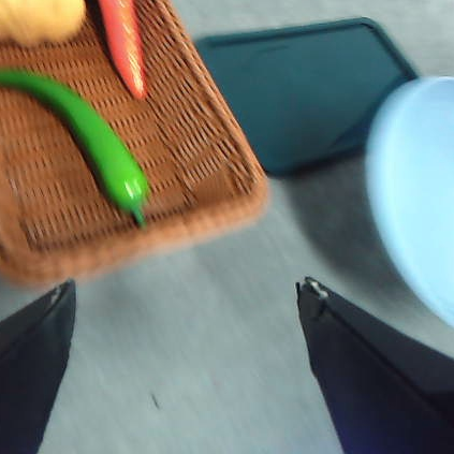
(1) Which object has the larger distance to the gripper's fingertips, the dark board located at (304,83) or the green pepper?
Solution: The dark board.
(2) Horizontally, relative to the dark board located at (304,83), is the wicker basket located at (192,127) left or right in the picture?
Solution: Left.
